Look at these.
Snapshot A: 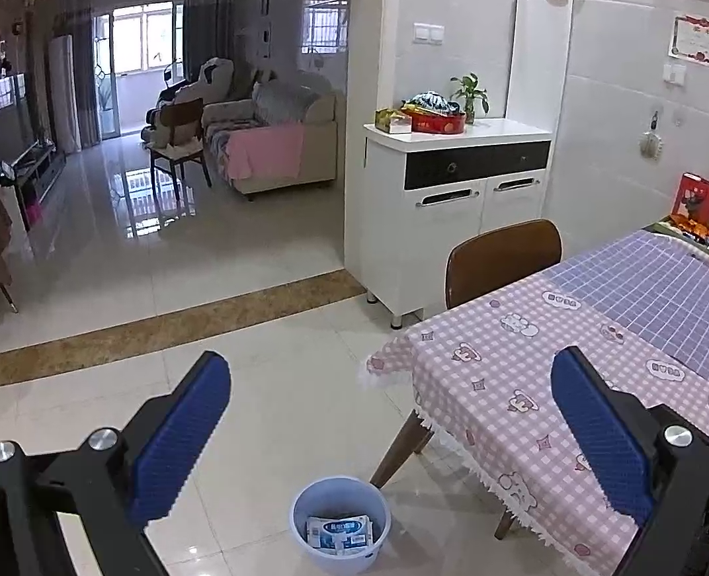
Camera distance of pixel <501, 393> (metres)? 0.640 m
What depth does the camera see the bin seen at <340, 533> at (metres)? 0.977 m
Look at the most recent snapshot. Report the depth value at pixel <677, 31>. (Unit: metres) 0.989 m
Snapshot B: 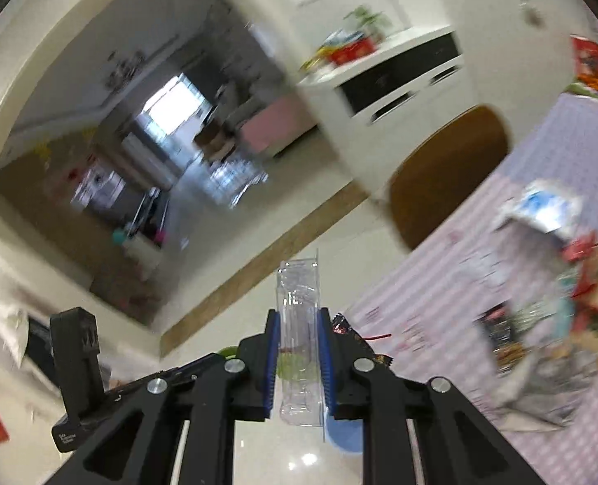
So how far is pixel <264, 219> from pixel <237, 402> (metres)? 2.124 m
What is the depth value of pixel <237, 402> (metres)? 0.064 m
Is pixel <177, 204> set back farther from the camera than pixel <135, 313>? yes
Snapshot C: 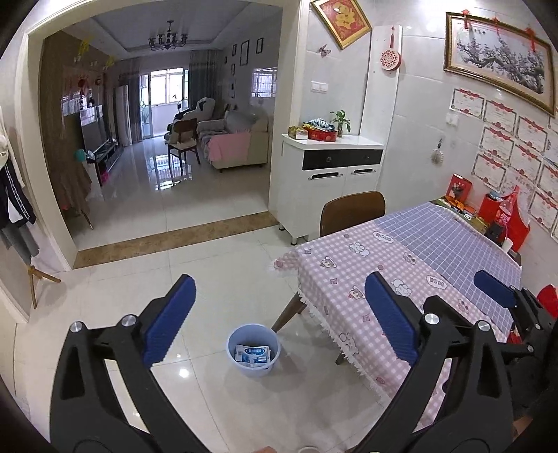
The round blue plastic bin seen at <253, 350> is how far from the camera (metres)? 0.930 m
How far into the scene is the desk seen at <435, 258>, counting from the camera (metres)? 0.712 m
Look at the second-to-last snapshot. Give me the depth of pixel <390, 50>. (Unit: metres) 0.819 m
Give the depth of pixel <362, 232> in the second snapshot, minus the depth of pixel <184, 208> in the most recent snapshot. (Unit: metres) -0.725 m
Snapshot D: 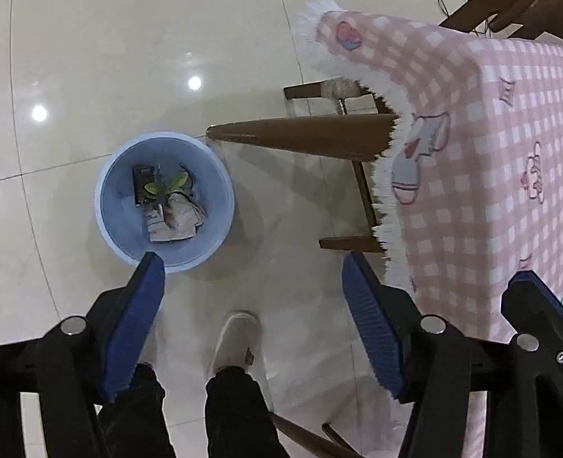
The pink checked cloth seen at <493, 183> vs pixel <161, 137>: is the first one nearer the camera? yes
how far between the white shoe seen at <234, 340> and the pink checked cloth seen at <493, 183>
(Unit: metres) 0.774 m
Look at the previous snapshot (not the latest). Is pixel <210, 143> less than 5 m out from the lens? yes
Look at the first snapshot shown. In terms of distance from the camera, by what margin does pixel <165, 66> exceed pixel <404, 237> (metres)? 3.368 m
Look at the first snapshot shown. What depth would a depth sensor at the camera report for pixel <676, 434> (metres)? 0.066 m
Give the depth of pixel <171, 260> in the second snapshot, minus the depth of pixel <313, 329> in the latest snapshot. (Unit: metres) 1.730 m
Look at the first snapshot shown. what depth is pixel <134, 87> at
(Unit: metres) 4.949 m
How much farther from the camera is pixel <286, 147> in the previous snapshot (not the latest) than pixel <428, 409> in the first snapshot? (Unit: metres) 0.890 m
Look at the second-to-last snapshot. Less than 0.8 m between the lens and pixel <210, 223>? no
